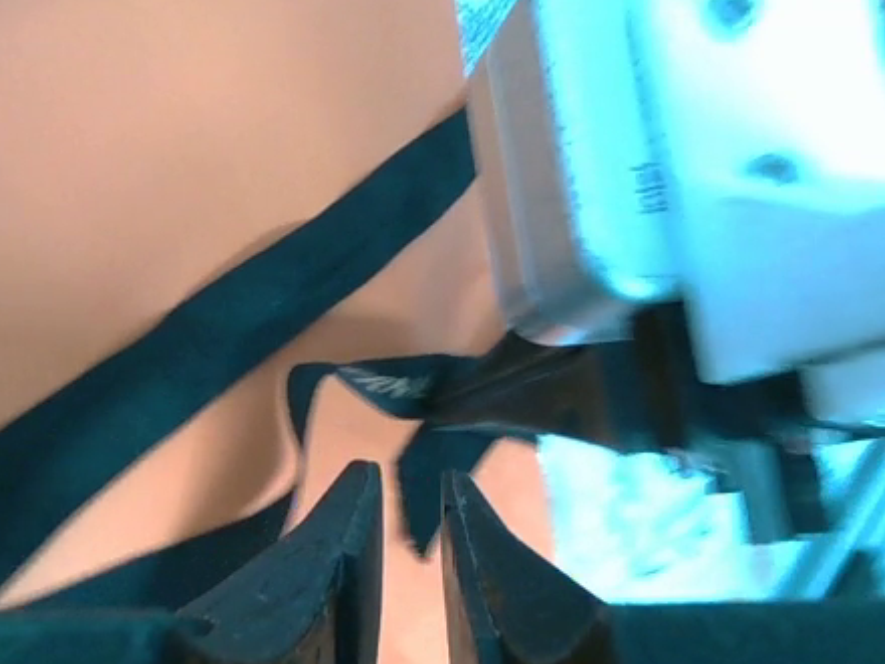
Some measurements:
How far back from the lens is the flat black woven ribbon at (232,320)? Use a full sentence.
The flat black woven ribbon at (232,320) is at a depth of 209 mm.
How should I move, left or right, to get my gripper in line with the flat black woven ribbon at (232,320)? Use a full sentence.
To line up with the flat black woven ribbon at (232,320), the gripper must shift left.
